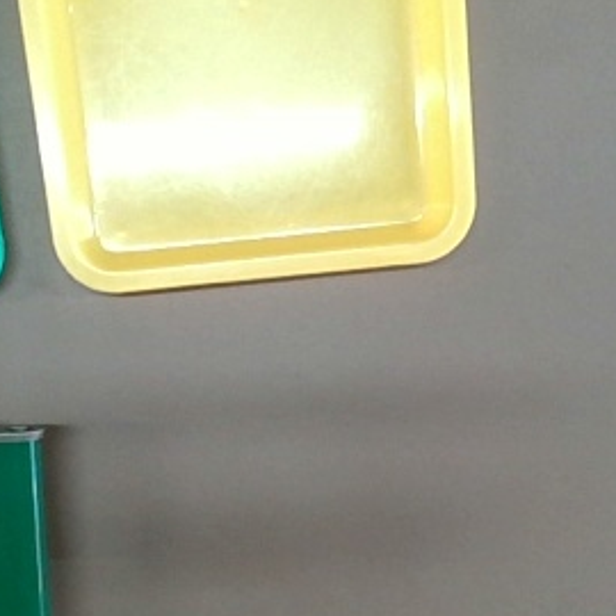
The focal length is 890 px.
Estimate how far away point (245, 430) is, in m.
0.599
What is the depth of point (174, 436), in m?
0.597
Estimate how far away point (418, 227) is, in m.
0.570
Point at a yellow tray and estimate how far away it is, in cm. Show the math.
Pixel: (247, 42)
Edges: (33, 84), (466, 59)
Size in the image = √((466 − 33)² + (84 − 59)²) = 434 px
Actual size ≈ 26.1 cm
Depth = focal length × actual size / size in the image = 890 × 26.1 / 434 = 53.5 cm
